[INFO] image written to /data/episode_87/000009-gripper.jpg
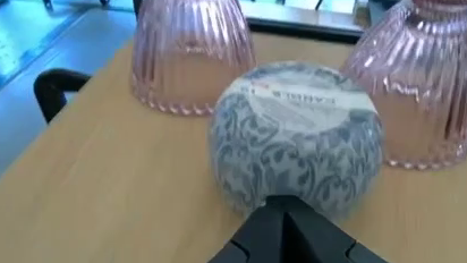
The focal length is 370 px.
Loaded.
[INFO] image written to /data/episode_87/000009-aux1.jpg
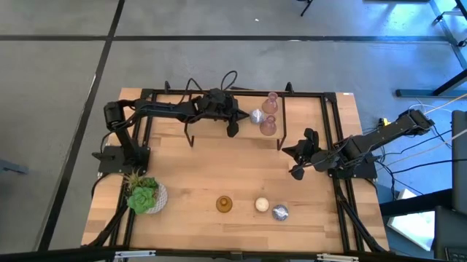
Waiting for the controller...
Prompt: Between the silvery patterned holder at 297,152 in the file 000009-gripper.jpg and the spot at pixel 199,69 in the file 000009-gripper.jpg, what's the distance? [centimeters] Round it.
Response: 8 cm

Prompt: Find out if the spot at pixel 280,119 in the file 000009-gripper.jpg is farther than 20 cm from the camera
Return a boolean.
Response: false

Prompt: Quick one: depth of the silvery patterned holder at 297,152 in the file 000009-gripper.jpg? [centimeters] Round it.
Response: 11 cm

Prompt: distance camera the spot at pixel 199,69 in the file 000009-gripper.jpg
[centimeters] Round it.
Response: 18 cm

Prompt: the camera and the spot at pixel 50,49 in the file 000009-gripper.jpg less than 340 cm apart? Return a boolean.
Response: true

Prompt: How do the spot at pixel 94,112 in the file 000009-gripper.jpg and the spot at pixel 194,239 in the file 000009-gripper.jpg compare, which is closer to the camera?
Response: the spot at pixel 194,239 in the file 000009-gripper.jpg

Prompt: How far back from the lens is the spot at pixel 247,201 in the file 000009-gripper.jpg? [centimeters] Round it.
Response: 12 cm

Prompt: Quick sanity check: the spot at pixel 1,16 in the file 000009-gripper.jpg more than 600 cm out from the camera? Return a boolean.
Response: false

